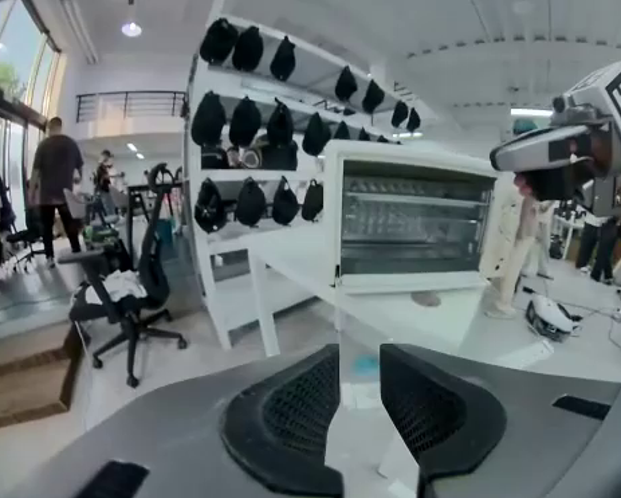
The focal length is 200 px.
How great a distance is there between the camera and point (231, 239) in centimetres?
111.5

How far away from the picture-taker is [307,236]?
32.65 inches

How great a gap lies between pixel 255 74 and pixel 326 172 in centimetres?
164.2

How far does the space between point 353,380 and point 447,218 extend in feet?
3.32

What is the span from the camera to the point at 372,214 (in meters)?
0.36

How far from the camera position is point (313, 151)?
1.20m

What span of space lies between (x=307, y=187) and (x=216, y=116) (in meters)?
0.67

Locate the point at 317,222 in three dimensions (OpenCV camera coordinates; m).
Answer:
(0.044, -0.186, 1.404)

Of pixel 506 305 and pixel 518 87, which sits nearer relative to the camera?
pixel 506 305

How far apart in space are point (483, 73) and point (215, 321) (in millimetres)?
4356

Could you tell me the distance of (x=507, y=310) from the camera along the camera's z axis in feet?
3.75

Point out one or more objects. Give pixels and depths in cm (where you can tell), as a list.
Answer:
- office chair (152, 283)
- oven (409, 218): 36.1 cm

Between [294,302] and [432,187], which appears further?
[294,302]

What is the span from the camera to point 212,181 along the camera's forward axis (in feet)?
3.14

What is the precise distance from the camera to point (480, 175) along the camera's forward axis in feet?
0.94

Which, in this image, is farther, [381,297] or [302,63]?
[302,63]

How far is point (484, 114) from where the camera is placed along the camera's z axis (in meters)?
2.71

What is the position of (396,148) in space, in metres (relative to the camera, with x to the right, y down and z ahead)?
(0.134, -0.166, 0.289)
